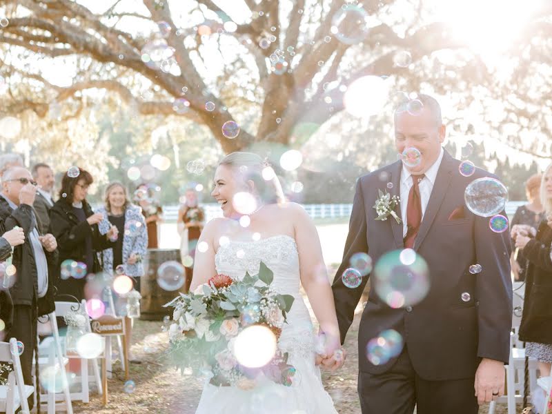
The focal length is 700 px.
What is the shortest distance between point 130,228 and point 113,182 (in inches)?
29.5

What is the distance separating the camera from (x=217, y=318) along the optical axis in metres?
3.19

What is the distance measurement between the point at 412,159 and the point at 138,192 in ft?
28.2

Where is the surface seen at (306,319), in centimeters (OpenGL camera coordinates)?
(17, -64, -394)

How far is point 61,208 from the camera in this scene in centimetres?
807

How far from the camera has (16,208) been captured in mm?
6152

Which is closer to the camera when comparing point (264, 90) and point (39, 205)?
point (39, 205)

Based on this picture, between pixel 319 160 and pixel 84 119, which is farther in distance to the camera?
pixel 319 160

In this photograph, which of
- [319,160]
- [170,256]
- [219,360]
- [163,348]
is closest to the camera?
[219,360]

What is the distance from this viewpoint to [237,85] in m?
15.9

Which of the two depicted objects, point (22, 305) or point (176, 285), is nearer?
point (22, 305)

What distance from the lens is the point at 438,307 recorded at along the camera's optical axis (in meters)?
3.34

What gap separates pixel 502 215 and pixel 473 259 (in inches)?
12.9

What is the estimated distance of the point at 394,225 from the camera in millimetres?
3465

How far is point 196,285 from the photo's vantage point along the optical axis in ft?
12.7

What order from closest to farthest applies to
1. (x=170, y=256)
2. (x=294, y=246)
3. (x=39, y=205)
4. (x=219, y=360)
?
(x=219, y=360) < (x=294, y=246) < (x=39, y=205) < (x=170, y=256)

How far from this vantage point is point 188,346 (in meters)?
3.21

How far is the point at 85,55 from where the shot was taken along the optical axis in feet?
41.3

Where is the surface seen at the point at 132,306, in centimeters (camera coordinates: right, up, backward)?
(-176, -122, -859)

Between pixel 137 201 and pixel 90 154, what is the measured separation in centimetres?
965

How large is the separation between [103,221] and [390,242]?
5.88m

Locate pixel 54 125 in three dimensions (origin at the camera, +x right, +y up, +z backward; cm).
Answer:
(-497, 182, -1564)

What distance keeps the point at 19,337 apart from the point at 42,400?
107 cm
